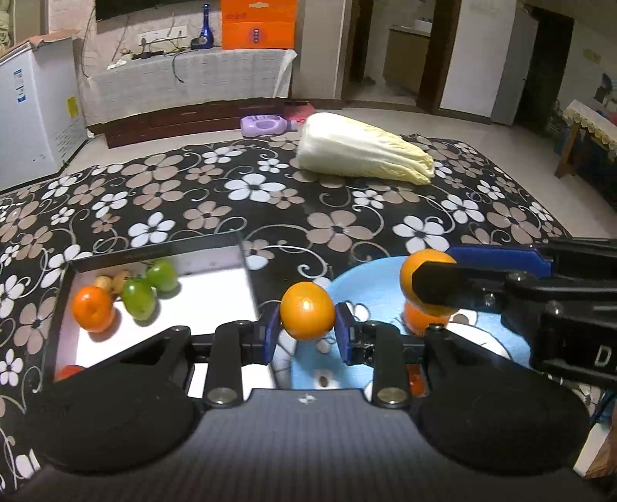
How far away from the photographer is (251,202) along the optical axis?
342 millimetres

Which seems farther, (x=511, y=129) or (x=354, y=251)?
(x=511, y=129)

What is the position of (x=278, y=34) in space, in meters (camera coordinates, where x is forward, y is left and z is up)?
(1.276, 0.158, 1.140)

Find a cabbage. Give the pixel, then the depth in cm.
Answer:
(363, 148), 35.9 cm

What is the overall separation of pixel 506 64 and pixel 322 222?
10.627 feet

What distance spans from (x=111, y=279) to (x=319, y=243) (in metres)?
0.21

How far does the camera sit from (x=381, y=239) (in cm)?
31.3

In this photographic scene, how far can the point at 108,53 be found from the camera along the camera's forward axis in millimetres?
1277

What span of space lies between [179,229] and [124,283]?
11.3 centimetres

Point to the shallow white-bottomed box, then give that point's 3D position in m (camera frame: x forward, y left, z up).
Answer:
(216, 285), at (0.247, 0.082, -0.038)

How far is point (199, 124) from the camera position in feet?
4.99

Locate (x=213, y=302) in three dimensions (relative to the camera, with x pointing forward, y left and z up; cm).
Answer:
(23.3, 8.0, -5.1)

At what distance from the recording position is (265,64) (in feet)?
4.51

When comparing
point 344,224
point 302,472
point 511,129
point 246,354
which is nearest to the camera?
point 302,472

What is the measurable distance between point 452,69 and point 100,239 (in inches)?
110.33

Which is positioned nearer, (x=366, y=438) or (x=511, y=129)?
(x=366, y=438)

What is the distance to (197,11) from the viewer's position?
4.269 ft

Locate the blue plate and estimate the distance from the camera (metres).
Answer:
(370, 285), 0.235 metres

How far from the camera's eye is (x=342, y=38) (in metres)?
1.68

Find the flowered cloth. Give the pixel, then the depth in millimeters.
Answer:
[347, 215], 340 millimeters

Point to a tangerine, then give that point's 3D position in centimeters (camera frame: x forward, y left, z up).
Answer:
(93, 309), at (17.9, 17.1, -5.3)

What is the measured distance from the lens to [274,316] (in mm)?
131
